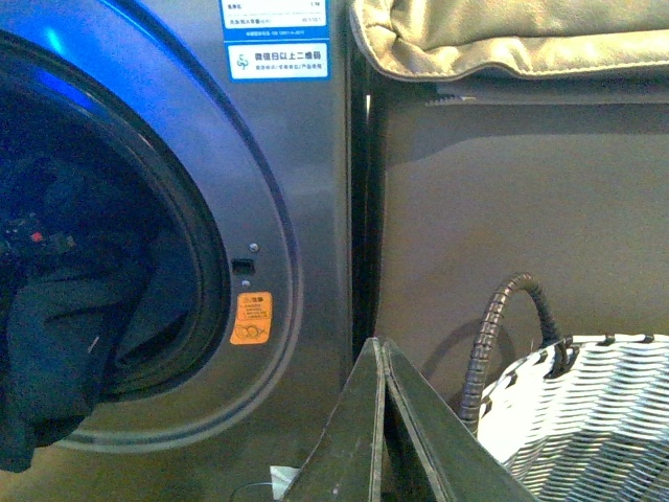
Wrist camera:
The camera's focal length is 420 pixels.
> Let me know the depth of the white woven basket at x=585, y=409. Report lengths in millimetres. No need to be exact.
approx. 384 millimeters
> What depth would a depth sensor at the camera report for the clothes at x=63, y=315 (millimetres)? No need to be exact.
approx. 385 millimeters
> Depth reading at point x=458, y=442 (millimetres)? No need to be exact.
approx. 67 millimeters
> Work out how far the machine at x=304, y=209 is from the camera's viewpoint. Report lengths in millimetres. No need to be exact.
approx. 326 millimeters
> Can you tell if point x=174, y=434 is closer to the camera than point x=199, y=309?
no
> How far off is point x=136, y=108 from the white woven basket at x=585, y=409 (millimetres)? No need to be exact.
approx. 459 millimeters
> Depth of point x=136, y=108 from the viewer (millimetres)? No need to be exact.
approx. 294 millimeters
